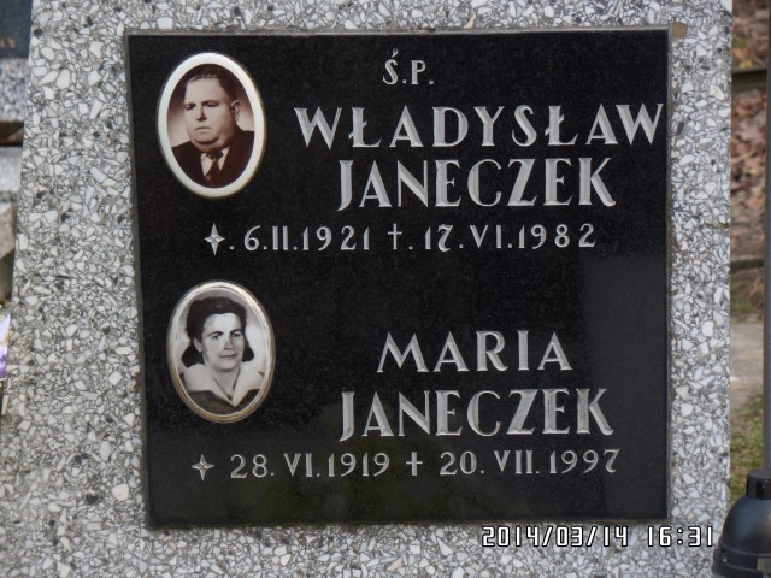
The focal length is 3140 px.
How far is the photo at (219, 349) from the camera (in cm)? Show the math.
Endpoints: (220, 280), (220, 423)
Real span ~ 12.1 cm
Apparent span = 423 - 280 = 143 px
Distance = focal length * real span / apparent span = 3140 * 12.1 / 143 = 265.7 cm
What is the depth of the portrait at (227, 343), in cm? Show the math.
Endpoints: (220, 281), (220, 423)
Real span ~ 12.1 cm
Apparent span = 423 - 281 = 142 px
Distance = focal length * real span / apparent span = 3140 * 12.1 / 142 = 267.6 cm
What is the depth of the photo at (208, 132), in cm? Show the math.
Endpoints: (212, 52), (211, 198)
Real span ~ 12.1 cm
Apparent span = sqrt((212 - 211)**2 + (198 - 52)**2) = 146 px
Distance = focal length * real span / apparent span = 3140 * 12.1 / 146 = 260.2 cm
